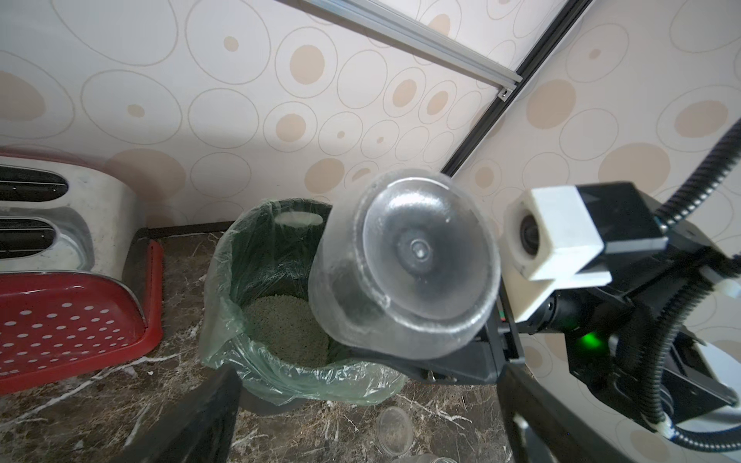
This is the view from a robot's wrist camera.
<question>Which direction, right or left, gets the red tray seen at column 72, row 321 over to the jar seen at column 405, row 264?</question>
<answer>right</answer>
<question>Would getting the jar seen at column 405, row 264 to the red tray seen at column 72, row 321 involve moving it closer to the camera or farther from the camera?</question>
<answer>farther</answer>
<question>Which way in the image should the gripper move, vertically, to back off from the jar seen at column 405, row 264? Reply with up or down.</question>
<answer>down</answer>
